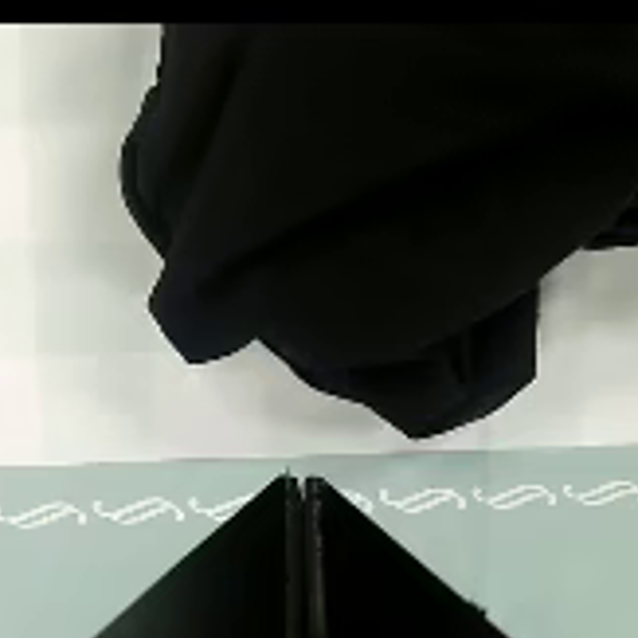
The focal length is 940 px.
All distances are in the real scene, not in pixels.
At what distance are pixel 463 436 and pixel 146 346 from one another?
119mm

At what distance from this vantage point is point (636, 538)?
354mm

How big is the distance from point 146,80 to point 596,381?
19.2 cm

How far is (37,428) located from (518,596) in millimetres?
190

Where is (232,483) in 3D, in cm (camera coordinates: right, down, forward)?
(-3.1, 6.0, 34.0)

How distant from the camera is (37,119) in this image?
1.045 ft

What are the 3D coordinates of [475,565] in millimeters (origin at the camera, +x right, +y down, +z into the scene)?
(59, 93, 351)

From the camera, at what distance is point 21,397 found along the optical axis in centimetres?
33.0

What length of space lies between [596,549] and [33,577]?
0.210 meters

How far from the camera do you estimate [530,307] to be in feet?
1.088

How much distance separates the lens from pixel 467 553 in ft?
1.148

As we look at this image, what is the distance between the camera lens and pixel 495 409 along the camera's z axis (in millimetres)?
336

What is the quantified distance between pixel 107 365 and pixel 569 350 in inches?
6.55

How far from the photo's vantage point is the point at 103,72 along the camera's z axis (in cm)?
31.8

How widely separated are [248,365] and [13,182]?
101 mm

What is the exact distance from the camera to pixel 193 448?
33.7 centimetres

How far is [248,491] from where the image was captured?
1.114ft

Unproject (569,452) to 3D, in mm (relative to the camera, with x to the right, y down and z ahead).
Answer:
(93, 50, 348)
